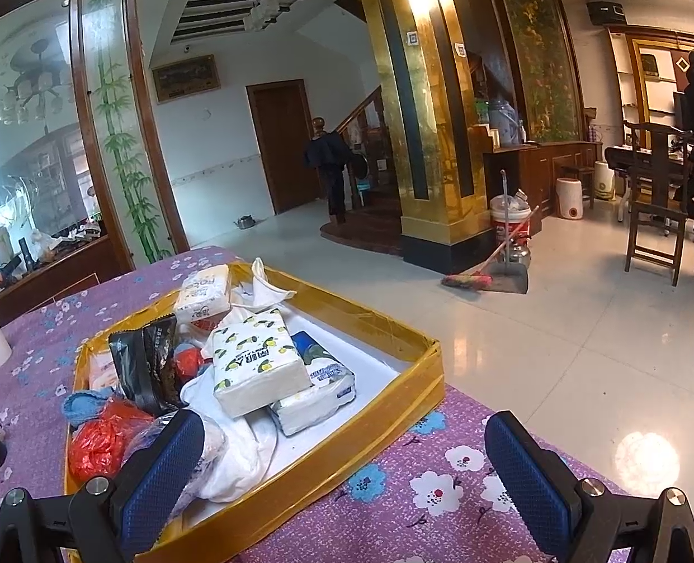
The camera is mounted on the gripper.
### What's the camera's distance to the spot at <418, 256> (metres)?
2.35 m

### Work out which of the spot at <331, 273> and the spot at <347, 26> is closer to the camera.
the spot at <331, 273>

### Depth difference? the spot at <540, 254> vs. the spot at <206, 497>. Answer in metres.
2.09 m

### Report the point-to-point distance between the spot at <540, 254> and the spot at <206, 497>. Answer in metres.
2.59 m

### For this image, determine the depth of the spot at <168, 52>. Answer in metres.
3.47 m

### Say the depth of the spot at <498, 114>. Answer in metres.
2.08 m

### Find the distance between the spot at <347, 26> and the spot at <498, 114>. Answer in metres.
3.48 m

